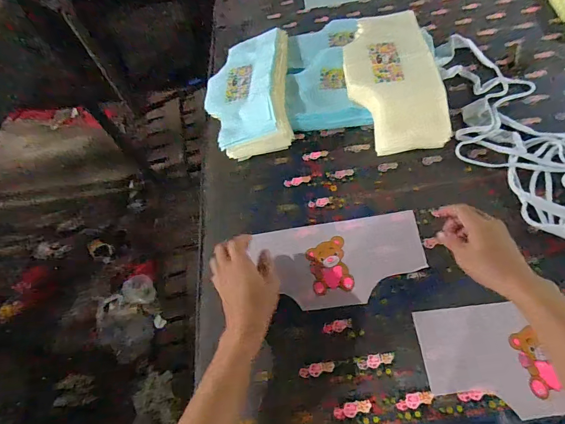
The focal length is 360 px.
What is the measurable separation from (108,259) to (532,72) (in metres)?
1.67

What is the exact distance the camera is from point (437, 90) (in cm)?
58.2

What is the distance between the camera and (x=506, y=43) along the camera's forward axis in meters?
0.69

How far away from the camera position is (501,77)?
2.113ft

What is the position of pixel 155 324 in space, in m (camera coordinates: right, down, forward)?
(-0.510, 0.458, 1.513)

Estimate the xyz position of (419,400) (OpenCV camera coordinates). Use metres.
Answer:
(0.168, 0.231, 0.421)

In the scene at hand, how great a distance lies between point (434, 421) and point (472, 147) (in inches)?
16.77

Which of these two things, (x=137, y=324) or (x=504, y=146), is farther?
(x=137, y=324)

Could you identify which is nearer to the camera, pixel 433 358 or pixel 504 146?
pixel 433 358

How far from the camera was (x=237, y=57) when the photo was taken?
2.535ft

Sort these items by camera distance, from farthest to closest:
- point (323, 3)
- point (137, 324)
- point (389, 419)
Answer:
point (137, 324) → point (323, 3) → point (389, 419)

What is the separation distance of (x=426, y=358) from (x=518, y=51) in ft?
2.05

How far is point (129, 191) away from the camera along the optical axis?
1.80 meters

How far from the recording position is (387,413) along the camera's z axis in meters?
0.42

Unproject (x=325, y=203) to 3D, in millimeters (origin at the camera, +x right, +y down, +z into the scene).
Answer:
(74, -15, 590)

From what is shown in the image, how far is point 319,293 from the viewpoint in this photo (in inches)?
20.28

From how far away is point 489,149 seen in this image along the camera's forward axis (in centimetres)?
57.3

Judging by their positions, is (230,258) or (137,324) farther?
(137,324)

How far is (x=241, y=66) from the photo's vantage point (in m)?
0.75

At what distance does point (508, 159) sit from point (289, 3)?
66.4 cm

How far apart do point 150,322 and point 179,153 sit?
86.5 cm

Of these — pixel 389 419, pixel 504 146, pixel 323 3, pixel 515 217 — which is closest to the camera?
pixel 389 419

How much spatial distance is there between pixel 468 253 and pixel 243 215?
1.150 ft
